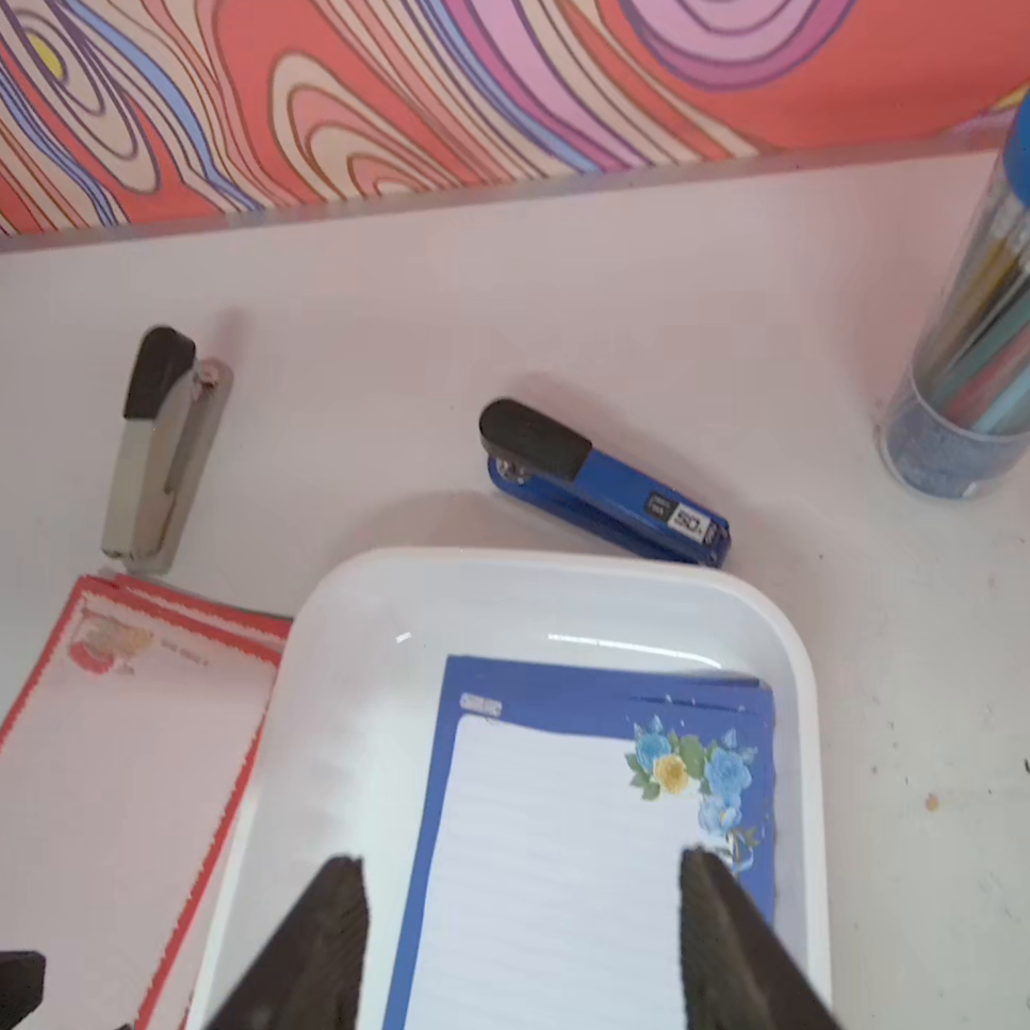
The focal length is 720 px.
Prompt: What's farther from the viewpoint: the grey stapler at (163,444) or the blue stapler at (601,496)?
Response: grey stapler

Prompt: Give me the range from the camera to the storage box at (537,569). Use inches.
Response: 14.0

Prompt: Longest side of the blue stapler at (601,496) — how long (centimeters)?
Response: 15.1

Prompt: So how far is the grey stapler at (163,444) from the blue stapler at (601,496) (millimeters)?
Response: 297

